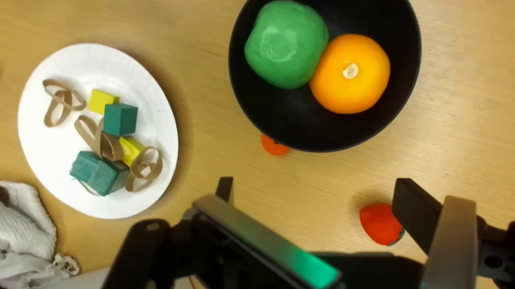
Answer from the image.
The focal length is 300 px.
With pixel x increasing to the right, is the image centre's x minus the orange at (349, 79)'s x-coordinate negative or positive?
Negative
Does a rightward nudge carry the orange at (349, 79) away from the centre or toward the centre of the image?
Away from the centre
